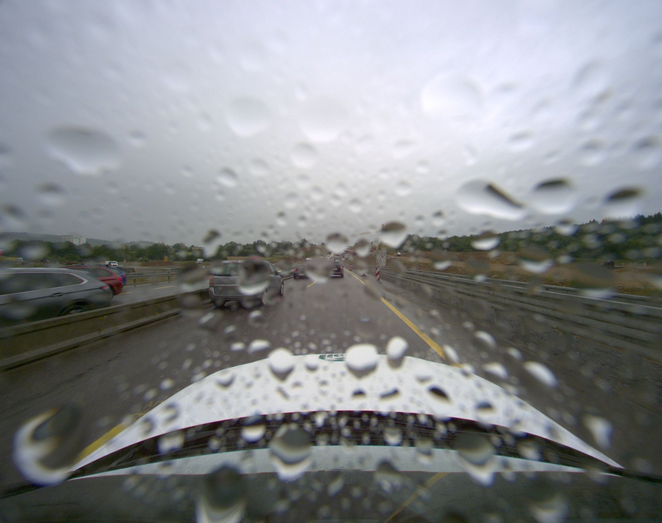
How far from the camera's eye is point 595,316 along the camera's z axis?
3.67 metres

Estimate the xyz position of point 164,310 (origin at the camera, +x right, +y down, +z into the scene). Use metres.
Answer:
(-4.73, 1.38, 6.85)

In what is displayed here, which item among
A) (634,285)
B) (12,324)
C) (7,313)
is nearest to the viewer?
(12,324)

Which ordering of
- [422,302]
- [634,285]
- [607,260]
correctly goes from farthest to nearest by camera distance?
1. [607,260]
2. [634,285]
3. [422,302]

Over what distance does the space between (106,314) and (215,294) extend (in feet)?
8.53

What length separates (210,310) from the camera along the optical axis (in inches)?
297

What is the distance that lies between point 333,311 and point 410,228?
82.9ft

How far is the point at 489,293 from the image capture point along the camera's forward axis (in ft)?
21.0

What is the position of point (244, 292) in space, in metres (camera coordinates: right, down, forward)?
(-2.75, 0.95, 7.44)

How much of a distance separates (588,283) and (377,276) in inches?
431

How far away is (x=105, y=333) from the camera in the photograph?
16.5 ft

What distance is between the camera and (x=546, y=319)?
14.9 feet

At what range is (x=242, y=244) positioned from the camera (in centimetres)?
753

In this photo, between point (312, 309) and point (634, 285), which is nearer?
point (312, 309)

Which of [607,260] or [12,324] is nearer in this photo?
[12,324]

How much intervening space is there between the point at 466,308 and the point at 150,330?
30.1ft

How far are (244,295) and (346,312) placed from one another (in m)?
3.08

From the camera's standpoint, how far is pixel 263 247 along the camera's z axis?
302 inches

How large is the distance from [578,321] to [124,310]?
28.9 feet

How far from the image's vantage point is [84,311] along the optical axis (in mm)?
5451

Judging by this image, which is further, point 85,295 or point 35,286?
point 85,295

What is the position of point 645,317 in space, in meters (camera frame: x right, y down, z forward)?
(3.87, 0.70, 3.09)

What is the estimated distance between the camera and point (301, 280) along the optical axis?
22.3 meters
